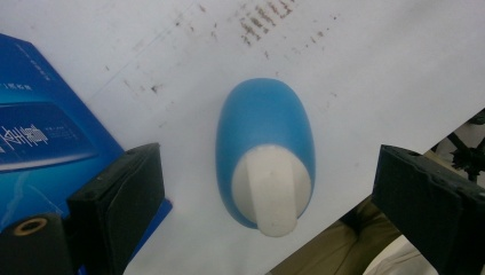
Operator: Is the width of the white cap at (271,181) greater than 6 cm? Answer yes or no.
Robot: no
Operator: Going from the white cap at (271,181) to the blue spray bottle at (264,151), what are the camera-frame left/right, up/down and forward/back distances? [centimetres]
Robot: 0.2 cm to the left, 1.1 cm up, 0.7 cm forward
